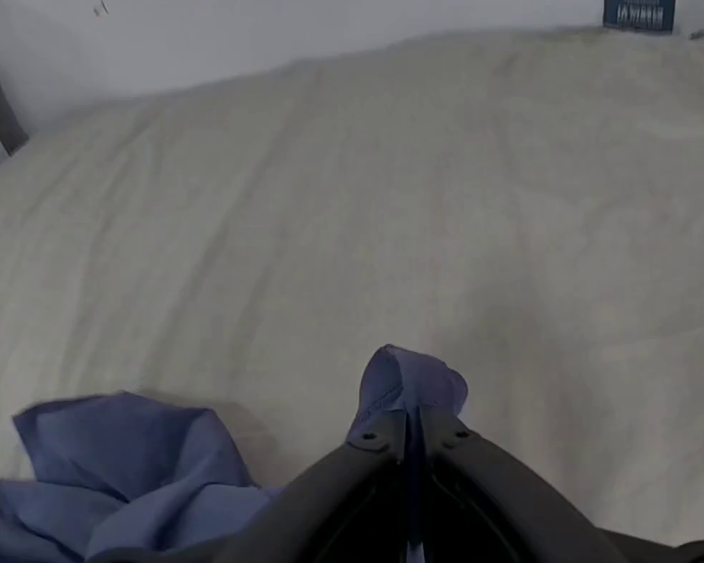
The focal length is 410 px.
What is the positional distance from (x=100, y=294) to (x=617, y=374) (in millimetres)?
484

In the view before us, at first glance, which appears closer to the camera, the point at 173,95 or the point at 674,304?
the point at 674,304

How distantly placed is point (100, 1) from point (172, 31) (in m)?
0.243

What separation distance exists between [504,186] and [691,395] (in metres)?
0.246

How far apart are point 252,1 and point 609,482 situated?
0.980 meters

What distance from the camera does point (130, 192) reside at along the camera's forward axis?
53.8cm

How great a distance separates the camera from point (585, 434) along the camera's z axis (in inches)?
8.28

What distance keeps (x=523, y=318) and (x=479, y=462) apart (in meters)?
0.215

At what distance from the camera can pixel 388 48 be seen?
0.710 metres

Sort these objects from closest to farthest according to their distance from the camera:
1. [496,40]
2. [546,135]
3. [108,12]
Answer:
[546,135]
[496,40]
[108,12]

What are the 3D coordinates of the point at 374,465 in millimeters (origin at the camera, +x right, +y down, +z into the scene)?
(4, 40, 83)

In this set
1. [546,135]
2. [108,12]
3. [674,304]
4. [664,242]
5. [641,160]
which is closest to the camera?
[674,304]

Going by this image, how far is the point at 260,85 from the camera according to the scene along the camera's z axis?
0.716 metres

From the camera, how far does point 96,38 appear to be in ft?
2.746

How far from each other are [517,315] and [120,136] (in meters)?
0.814

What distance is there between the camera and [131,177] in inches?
22.64

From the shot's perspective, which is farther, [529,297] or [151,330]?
[151,330]

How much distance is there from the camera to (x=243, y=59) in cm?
84.4

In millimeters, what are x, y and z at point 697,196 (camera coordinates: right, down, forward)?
(321, -72, 282)

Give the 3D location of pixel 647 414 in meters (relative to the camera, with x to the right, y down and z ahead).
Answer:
(0.179, 0.090, 0.202)

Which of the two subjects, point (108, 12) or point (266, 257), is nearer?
point (266, 257)

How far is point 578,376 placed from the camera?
9.18 inches

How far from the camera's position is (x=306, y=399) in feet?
0.910
